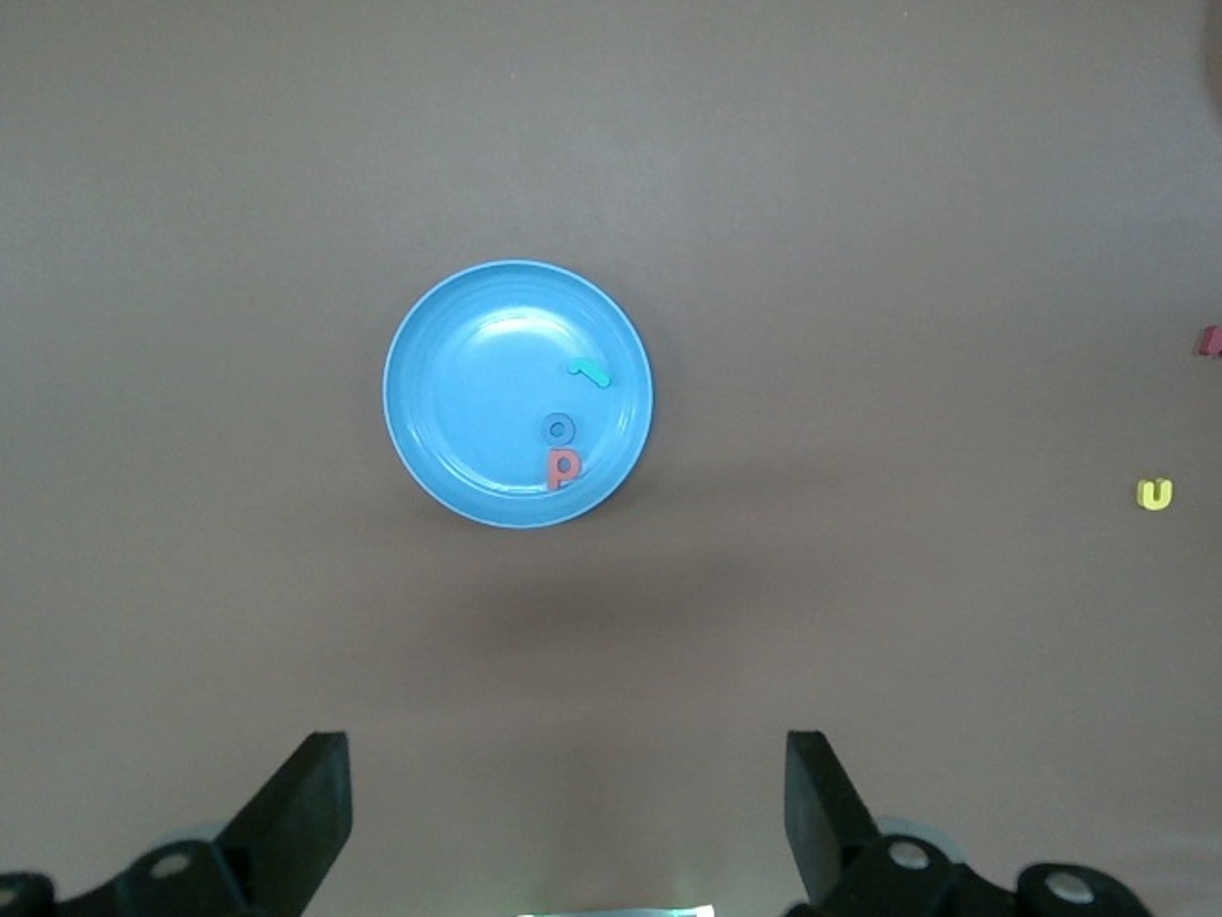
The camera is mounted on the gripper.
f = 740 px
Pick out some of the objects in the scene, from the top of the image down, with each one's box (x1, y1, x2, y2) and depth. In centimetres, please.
blue plate: [384, 260, 653, 527]; 56.3 cm
red plastic letter: [548, 449, 580, 491]; 56.9 cm
yellow letter u: [1136, 478, 1172, 510]; 59.6 cm

